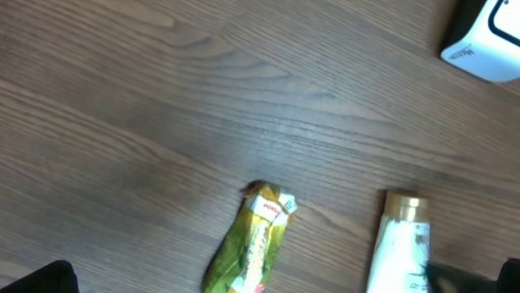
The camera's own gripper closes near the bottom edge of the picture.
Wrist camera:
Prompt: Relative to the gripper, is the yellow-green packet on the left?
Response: Yes

